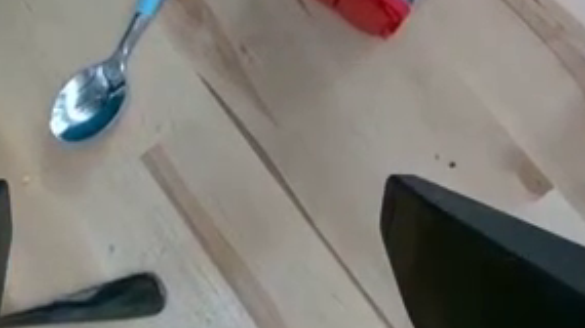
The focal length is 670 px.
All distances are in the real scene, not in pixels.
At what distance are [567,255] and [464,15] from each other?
227 millimetres

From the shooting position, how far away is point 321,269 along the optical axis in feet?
0.971

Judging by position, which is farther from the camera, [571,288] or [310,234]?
[310,234]

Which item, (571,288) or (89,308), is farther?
(89,308)

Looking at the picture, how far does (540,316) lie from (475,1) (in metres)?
0.236

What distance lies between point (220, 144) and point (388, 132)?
2.82 inches

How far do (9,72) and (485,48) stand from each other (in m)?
0.214

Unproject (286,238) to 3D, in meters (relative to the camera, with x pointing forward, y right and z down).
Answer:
(0.297, -0.004, 0.032)

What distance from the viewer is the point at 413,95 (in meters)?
0.298

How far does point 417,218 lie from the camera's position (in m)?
0.113

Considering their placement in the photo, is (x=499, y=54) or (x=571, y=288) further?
(x=499, y=54)

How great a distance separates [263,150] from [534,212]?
0.362ft

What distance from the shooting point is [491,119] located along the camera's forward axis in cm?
29.8

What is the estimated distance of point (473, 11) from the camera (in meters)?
0.299

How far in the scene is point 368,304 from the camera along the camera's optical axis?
0.295 meters

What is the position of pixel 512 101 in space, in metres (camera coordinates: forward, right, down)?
(0.298, 0.088, -0.027)

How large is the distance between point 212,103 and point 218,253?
0.216 feet

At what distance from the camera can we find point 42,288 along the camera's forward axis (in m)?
0.296

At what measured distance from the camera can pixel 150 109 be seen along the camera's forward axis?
0.299 meters

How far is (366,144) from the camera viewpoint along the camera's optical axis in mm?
298

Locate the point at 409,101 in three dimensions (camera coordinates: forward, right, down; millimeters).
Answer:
(298, 48, -27)
